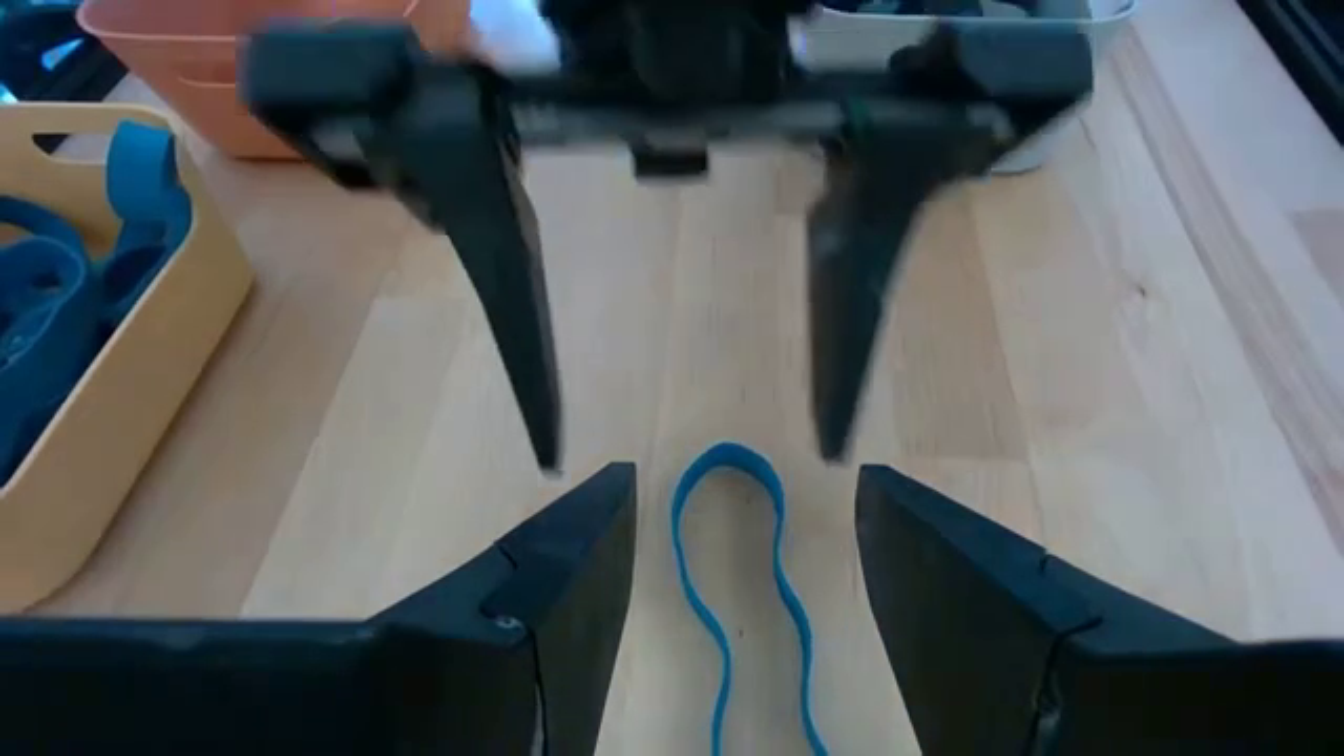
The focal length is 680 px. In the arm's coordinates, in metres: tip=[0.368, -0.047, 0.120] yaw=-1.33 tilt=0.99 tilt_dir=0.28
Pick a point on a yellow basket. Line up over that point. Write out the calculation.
Yellow basket: at (64, 494)
Where the gripper would land: (734, 689)
Error right in the picture ≈ -0.229 m
Error up in the picture ≈ 0.058 m
Picture right, in the arm's axes = (cos(yaw), sin(yaw)) = (cos(-1.33), sin(-1.33)) = (0.238, -0.971)
Picture up, in the arm's axes = (-sin(yaw), cos(yaw)) = (0.971, 0.238)
Move = error right × picture right + error up × picture up = -0.229 × (0.238, -0.971) + 0.058 × (0.971, 0.238) = (0.002, 0.236) m
Goal = tip + move = (0.368, -0.047) + (0.002, 0.236) = (0.370, 0.189) m
Length of the move = √(0.002² + 0.236²) = 0.236 m
Lined up before the move (within 0.02 m)? 0.236 ≥ 0.02, so no
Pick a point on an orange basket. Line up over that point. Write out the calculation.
Orange basket: at (171, 38)
Where the gripper would land: (734, 689)
Error right in the picture ≈ -0.249 m
Error up in the picture ≈ 0.267 m
Picture right, in the arm's axes = (cos(yaw), sin(yaw)) = (cos(-1.33), sin(-1.33)) = (0.238, -0.971)
Picture up, in the arm's axes = (-sin(yaw), cos(yaw)) = (0.971, 0.238)
Move = error right × picture right + error up × picture up = -0.249 × (0.238, -0.971) + 0.267 × (0.971, 0.238) = (0.200, 0.305) m
Goal = tip + move = (0.368, -0.047) + (0.200, 0.305) = (0.568, 0.258) m
Length of the move = √(0.200² + 0.305²) = 0.365 m
Lined up before the move (within 0.02 m)? 0.365 ≥ 0.02, so no
